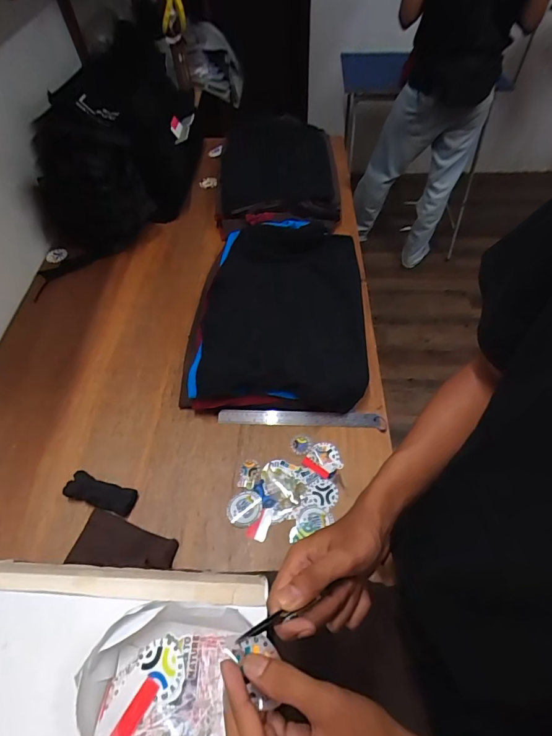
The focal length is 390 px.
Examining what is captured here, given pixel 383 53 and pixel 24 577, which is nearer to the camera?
pixel 24 577

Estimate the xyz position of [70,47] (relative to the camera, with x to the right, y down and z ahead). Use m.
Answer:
(-0.596, -0.931, 1.144)

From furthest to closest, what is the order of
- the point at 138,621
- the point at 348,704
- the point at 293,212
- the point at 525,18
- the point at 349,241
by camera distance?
the point at 525,18, the point at 293,212, the point at 349,241, the point at 138,621, the point at 348,704

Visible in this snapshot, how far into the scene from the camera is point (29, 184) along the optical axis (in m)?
1.001

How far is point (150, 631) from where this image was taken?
45.8cm

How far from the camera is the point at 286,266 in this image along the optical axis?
1.026 m

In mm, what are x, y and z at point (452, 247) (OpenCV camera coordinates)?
(1039, -711, 2324)

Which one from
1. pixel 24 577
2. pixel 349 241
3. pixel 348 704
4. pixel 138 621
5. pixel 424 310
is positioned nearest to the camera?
pixel 348 704

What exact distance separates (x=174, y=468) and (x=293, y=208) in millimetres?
788

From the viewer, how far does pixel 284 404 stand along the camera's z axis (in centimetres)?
79.0

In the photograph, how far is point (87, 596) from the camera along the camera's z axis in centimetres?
48.9

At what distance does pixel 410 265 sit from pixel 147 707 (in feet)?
7.209

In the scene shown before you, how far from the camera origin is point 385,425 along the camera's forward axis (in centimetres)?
79.3

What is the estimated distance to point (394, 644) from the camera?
60.0 centimetres

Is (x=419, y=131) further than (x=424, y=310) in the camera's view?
No

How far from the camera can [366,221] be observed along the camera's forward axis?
225.9 cm

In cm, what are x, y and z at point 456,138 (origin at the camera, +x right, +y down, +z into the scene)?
(81.9, -104.1, 178.8)

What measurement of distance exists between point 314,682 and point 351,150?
2.253 metres

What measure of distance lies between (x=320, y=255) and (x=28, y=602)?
0.907m

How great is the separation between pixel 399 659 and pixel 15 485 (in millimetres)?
724

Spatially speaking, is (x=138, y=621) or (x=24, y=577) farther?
(x=24, y=577)

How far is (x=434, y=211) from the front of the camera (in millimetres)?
1953

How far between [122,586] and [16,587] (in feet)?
0.437
